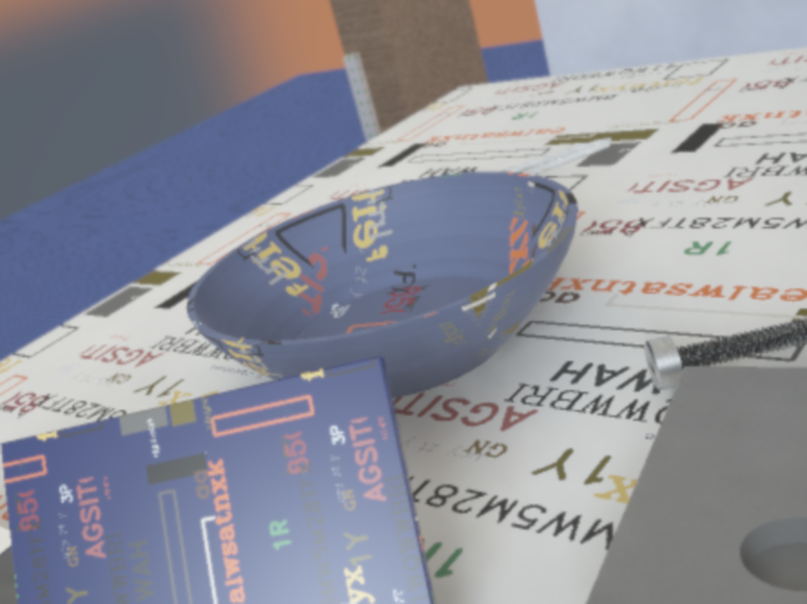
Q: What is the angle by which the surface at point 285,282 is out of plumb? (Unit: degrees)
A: 39
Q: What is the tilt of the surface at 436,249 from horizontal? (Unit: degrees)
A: 48
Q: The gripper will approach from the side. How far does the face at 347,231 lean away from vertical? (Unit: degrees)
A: 33
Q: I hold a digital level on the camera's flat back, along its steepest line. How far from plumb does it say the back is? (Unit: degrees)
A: 23
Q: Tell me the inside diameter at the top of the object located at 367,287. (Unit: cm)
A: 13.9
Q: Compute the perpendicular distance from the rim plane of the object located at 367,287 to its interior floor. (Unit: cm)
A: 3.5
